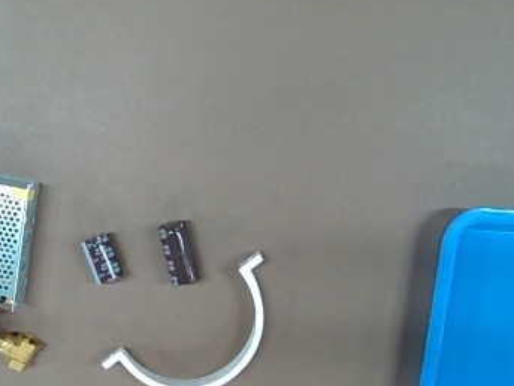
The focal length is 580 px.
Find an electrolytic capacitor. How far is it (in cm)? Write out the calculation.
Location: (175, 235)
Edges: (172, 221), (187, 283)
Size in pixels = √((187 - 172)² + (283 - 221)²) = 64 px
Actual size ≈ 6.4 cm
Depth = focal length · actual size / size in pixels = 580 · 6.4 / 64 = 58.0 cm
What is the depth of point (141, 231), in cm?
59.6
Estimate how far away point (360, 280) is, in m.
0.597
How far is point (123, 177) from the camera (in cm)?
58.7
